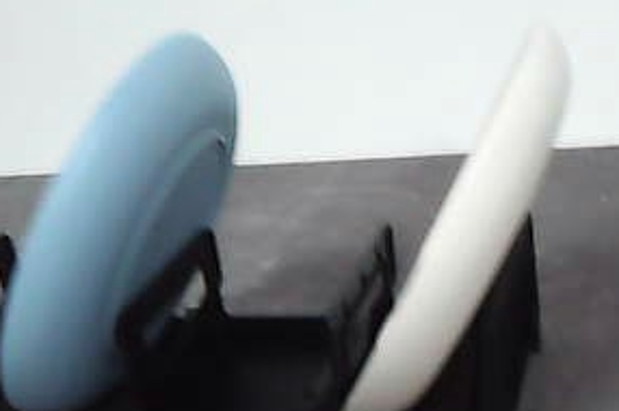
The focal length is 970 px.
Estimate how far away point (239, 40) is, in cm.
78.6
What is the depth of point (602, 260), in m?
0.597
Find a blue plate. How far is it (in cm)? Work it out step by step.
Location: (139, 187)
Endpoints: (8, 400), (220, 60)
Size in the image = sqrt((220 - 8)**2 + (400 - 60)**2) = 401 px
Physical size ~ 17.7 cm
Depth = focal length * physical size / size in the image = 970 * 17.7 / 401 = 42.8 cm
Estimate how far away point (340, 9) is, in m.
0.761
